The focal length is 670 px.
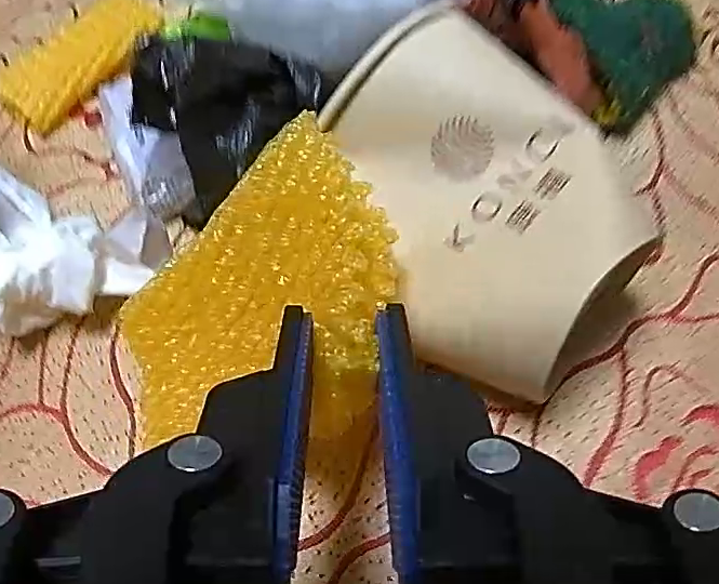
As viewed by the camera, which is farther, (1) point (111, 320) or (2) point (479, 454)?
(1) point (111, 320)

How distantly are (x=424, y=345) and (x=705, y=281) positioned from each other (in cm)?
9.2

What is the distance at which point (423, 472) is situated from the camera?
0.083 metres

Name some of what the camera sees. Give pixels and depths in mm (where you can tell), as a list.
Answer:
- tan paper cup [491,190]: 156 mm
- yellow foam net [275,255]
- green net [637,34]

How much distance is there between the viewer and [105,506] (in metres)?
0.070

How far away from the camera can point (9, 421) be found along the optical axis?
0.595 feet

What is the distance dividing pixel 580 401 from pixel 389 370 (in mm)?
86

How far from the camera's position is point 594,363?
0.174m

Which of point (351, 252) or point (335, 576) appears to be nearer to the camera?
point (351, 252)

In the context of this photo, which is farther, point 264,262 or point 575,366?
point 575,366

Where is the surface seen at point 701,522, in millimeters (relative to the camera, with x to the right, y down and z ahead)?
(40, 29, 68)

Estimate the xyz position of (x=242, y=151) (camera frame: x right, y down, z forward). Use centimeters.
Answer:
(-3.0, -3.5, 16.5)

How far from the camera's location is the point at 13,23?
0.301m

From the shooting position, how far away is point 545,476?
0.255 ft

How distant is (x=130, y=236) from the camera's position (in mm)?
191

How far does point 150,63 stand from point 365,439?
0.119 m

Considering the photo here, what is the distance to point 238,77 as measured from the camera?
0.166 m

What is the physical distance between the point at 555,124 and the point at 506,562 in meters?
0.113
